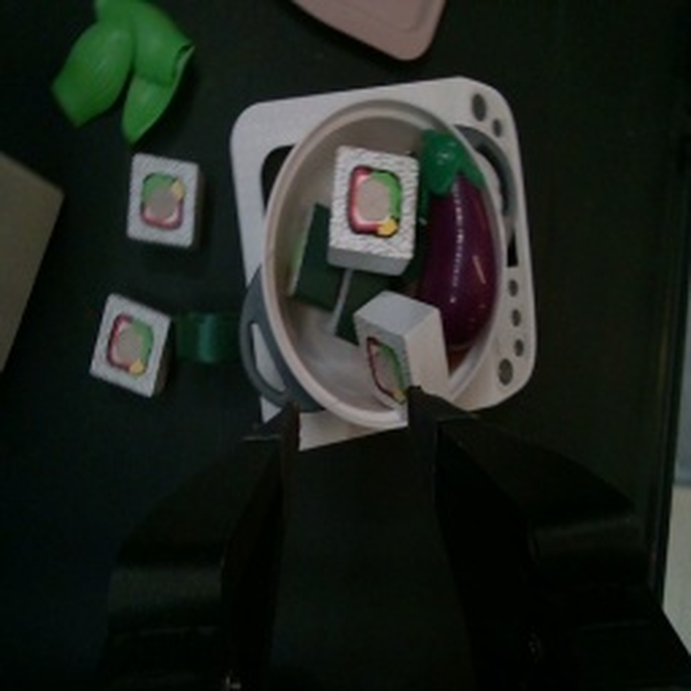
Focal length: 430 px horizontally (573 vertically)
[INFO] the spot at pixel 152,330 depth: 23 centimetres
